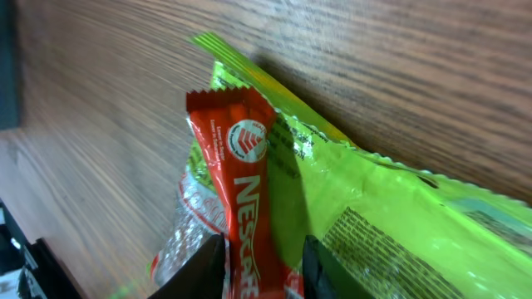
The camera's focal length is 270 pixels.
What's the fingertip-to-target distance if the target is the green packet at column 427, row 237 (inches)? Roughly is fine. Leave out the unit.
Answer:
2
